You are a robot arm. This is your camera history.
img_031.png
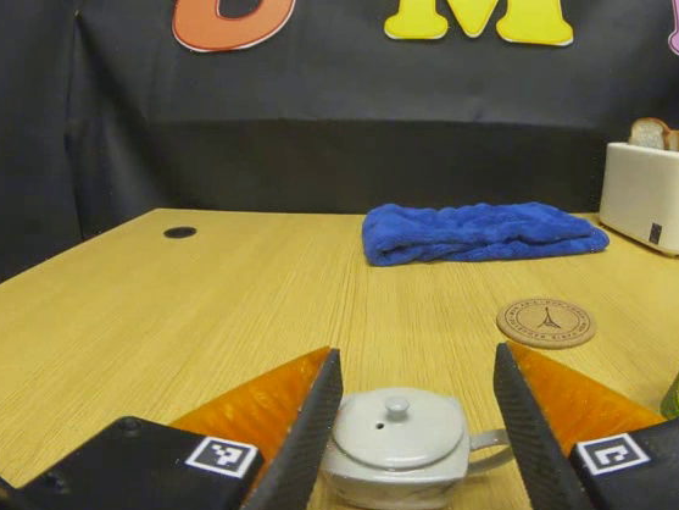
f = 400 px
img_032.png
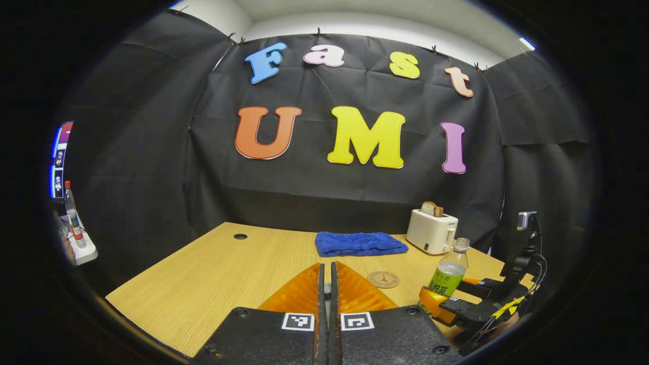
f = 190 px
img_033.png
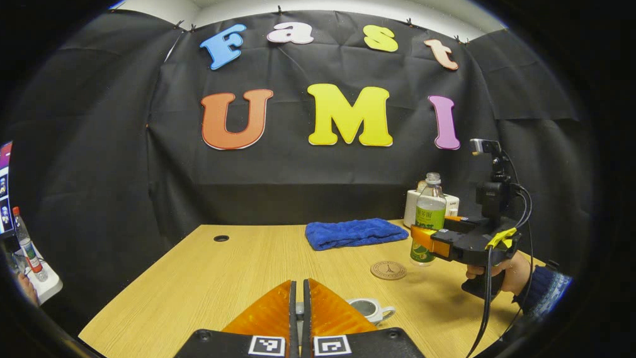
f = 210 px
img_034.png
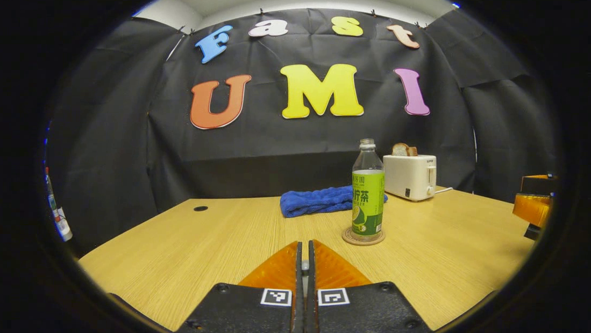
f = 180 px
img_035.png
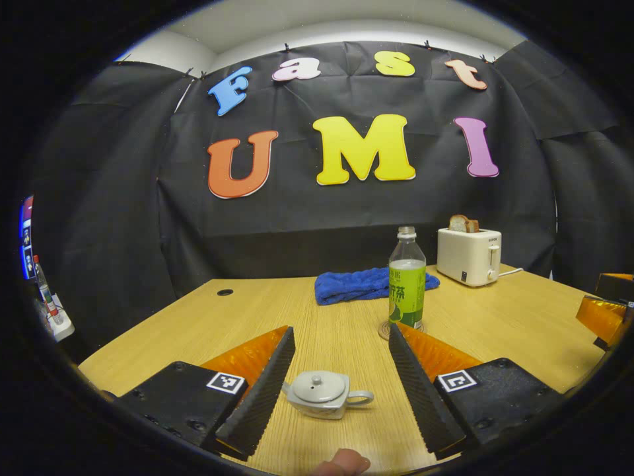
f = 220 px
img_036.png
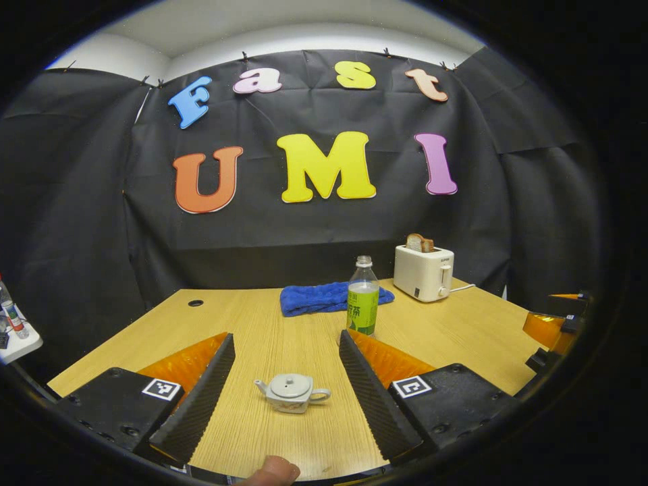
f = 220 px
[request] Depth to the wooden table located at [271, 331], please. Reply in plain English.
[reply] Looking through the camera, the wooden table located at [271, 331] is about 18 inches away.
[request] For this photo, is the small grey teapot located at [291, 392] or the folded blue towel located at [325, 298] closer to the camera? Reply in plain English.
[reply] Looking at the small grey teapot located at [291, 392] and the folded blue towel located at [325, 298], the camera sits closer to the small grey teapot.
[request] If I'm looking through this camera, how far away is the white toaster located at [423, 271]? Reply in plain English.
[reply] Seen from the camera, the white toaster located at [423, 271] lies at a depth of 22 inches.
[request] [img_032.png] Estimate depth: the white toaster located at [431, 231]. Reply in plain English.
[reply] The distance between the lens and the white toaster located at [431, 231] is 21 inches.
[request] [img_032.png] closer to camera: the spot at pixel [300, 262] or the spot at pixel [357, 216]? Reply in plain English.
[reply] When the spot at pixel [300, 262] and the spot at pixel [357, 216] are compared by distance to the camera, the closer is the spot at pixel [300, 262].
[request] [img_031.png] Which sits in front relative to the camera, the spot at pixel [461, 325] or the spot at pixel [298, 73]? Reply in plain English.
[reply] Of the spot at pixel [461, 325] and the spot at pixel [298, 73], the shallower in depth is the spot at pixel [461, 325].
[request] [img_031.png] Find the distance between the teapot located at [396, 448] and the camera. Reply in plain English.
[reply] The camera is separated from the teapot located at [396, 448] by 5 inches.
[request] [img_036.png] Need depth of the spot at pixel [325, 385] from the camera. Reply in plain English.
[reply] From where the picture was taken, the spot at pixel [325, 385] is about 11 inches away.
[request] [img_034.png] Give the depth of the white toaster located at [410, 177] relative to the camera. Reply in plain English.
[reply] The white toaster located at [410, 177] lies at roughly 17 inches from the camera.
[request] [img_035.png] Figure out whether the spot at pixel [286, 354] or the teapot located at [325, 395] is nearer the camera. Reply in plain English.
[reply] Of the spot at pixel [286, 354] and the teapot located at [325, 395], the one nearer the lens is the spot at pixel [286, 354].
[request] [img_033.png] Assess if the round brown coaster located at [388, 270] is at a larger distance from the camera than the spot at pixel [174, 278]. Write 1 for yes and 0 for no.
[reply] 1
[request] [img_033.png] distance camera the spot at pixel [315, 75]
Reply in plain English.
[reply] Relative to the camera, the spot at pixel [315, 75] sits at a depth of 29 inches.
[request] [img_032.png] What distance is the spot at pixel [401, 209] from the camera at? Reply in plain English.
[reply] The camera is separated from the spot at pixel [401, 209] by 29 inches.
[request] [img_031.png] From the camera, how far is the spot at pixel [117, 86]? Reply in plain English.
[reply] Measured from the camera, the spot at pixel [117, 86] is 25 inches away.
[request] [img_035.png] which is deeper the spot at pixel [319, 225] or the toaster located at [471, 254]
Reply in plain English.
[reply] Out of the spot at pixel [319, 225] and the toaster located at [471, 254], the one further from the camera is the spot at pixel [319, 225].
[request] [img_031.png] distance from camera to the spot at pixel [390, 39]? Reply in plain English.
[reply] The distance from the camera to the spot at pixel [390, 39] is 22 inches.
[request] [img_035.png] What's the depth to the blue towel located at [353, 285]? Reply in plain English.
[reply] The depth of the blue towel located at [353, 285] is 20 inches.
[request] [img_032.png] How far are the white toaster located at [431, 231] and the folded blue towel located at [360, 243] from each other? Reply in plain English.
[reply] The straight-line distance between the white toaster located at [431, 231] and the folded blue towel located at [360, 243] is 10 inches.
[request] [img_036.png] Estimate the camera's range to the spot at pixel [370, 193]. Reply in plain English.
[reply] Looking through the camera, the spot at pixel [370, 193] is about 29 inches away.
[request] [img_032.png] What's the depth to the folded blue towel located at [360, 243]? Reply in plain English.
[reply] From where the picture was taken, the folded blue towel located at [360, 243] is about 23 inches away.
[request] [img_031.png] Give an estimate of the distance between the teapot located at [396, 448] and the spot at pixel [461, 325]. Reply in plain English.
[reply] The vector from the teapot located at [396, 448] to the spot at pixel [461, 325] has a length of 9 inches.
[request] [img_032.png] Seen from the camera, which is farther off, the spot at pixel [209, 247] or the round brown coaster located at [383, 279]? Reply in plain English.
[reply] Depth comparison of the spot at pixel [209, 247] and the round brown coaster located at [383, 279]: the farther is the spot at pixel [209, 247].
